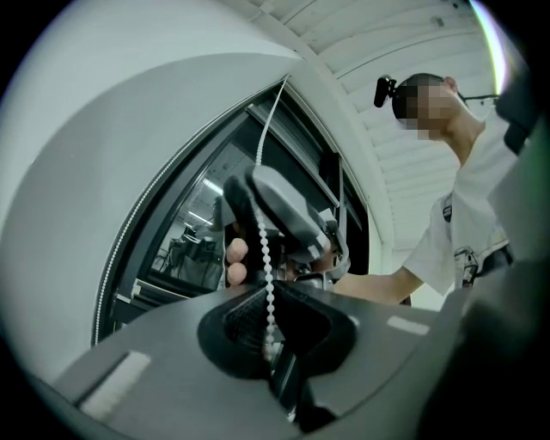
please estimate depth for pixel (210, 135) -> Around 30.9 cm.
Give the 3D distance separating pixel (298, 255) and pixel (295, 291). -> Around 5.4 cm.
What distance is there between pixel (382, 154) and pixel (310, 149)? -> Around 97.0 cm.
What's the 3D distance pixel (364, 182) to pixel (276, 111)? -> Around 125.4 cm.
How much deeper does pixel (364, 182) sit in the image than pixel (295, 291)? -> Around 127.8 cm.
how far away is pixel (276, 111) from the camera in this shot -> Around 88.9 cm.
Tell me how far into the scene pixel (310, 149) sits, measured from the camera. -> Around 113.2 cm.
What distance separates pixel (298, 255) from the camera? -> Around 13.4 cm.
